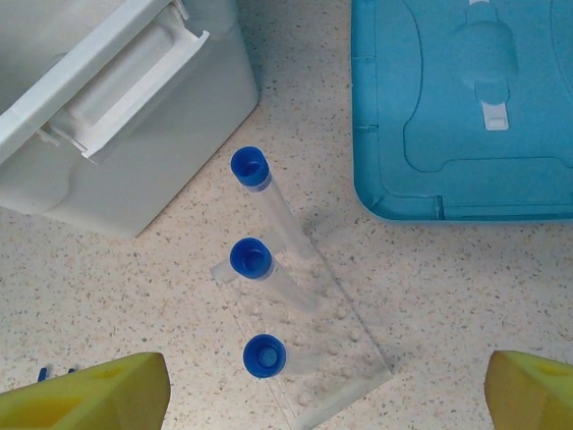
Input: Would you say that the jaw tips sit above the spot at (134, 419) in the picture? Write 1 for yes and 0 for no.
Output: 1
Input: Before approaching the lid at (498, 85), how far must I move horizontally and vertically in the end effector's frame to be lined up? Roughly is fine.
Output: right: 6 inches, up: 1 inch
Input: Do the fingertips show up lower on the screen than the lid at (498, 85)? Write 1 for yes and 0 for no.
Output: 1
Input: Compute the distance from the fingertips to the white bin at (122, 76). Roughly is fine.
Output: ~8 inches
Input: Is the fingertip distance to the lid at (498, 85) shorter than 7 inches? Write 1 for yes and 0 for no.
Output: 0
